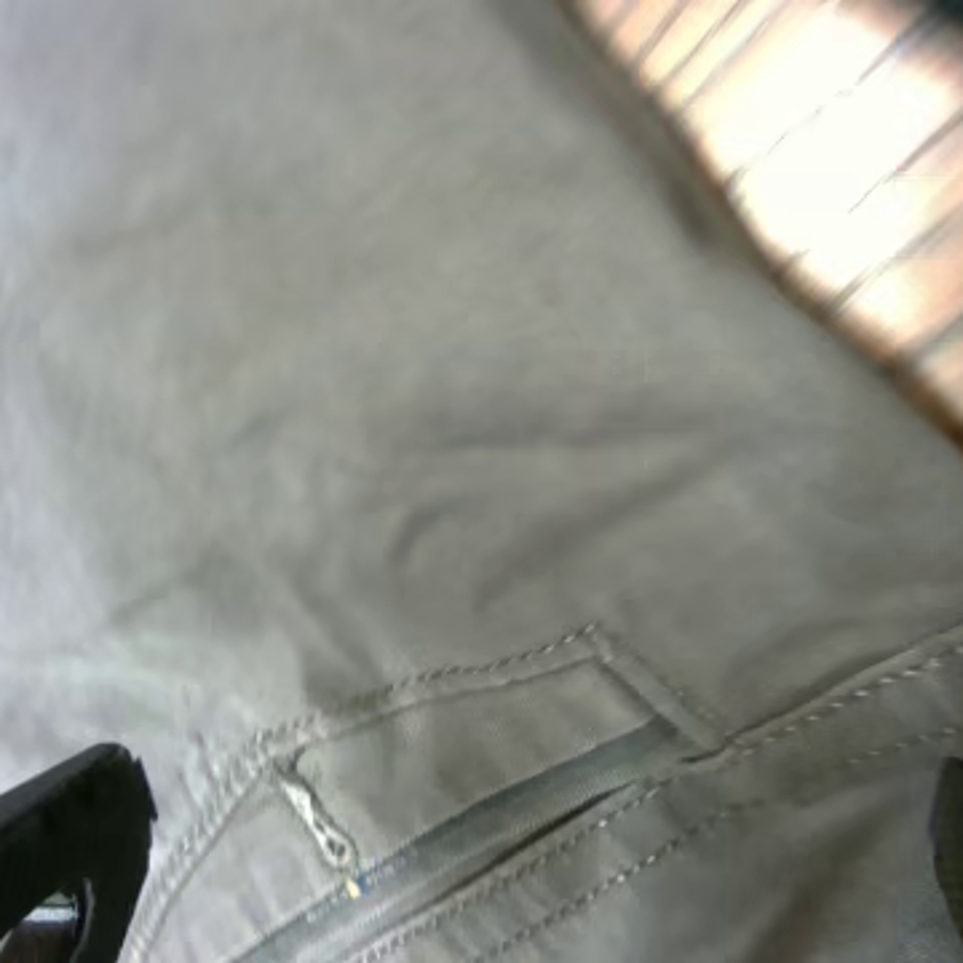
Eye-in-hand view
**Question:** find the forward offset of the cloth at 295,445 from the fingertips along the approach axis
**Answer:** Around 1.6 in to go.

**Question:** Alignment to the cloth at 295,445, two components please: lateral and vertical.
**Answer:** Roughly 1.4 in left and 0.9 in up.

